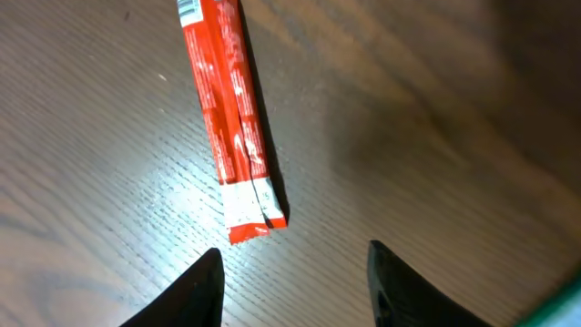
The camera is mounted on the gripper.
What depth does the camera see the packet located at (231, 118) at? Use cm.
15.2
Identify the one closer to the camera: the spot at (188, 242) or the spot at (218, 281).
spot at (218, 281)
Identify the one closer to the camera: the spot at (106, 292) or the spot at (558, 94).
spot at (558, 94)
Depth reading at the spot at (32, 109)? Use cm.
17.5
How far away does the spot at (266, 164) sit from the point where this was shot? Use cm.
15.7
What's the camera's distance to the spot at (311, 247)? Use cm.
16.8
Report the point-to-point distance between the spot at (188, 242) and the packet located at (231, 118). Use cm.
8.1
